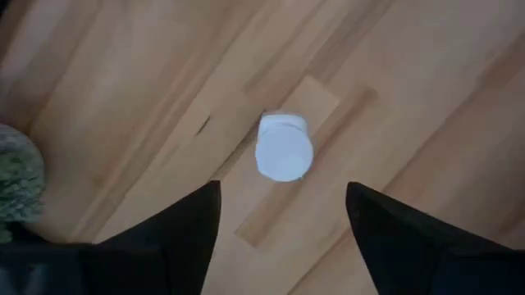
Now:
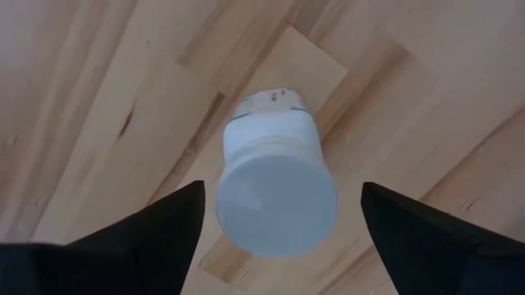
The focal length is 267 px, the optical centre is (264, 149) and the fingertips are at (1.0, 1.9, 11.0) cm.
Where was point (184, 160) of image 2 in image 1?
[236, 152]
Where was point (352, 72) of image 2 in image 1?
[342, 102]
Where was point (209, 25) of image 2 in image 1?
[263, 71]
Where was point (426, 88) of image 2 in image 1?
[386, 114]
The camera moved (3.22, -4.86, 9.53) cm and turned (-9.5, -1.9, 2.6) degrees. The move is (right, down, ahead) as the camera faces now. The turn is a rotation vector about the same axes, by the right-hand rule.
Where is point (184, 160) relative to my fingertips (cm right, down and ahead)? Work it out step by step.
Same point in image 1: (236, 152)
Lens distortion: small
With the camera's turn undone = (236, 152) rotated by (9.5, 1.9, -2.6) degrees = (244, 109)
Shift in x = 244 - 184 = 60 px
Pixels from centre = 244 - 264 = -20 px
Depth = (focal length * move right - pixels from centre * move ahead) / shift = (267 * 3.22 - (-20) * 9.53) / 60 = (859.74 - (-190.6)) / 60 = 1050.34 / 60 = 17.5 cm
Right of the camera = (x - centre x) * depth / focal length = (184 - 264) * 17.5 / 267 = -5.2 cm
Down from the camera = (y - centre y) * depth / focal length = (160 - 149) * 17.5 / 267 = 0.7 cm
Offset = (right, down, depth) - fingertips = (-5.2, 0.7, 17.5) - (1.0, 1.9, 11.0) = (-6.2, -1.2, 6.5) cm
If I closed now, would that point be between the fingertips? no
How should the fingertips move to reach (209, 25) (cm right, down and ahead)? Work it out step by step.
Same point in image 1: (263, 71)
Lens distortion: small
With the camera's turn undone = (263, 71) rotated by (9.5, 1.9, -2.6) degrees = (267, 20)
Shift in x = 267 - 209 = 58 px
Pixels from centre = 267 - 264 = 3 px
Depth = (focal length * move right - pixels from centre * move ahead) / shift = (267 * 3.22 - 3 * 9.53) / 58 = (859.74 - 28.59) / 58 = 831.15 / 58 = 14.3 cm
Right of the camera = (x - centre x) * depth / focal length = (209 - 264) * 14.3 / 267 = -2.9 cm
Down from the camera = (y - centre y) * depth / focal length = (25 - 149) * 14.3 / 267 = -6.6 cm
Offset = (right, down, depth) - fingertips = (-2.9, -6.6, 14.3) - (1.0, 1.9, 11.0) = (-3.9, -8.5, 3.3) cm
If I closed now, would that point be between the fingertips? no
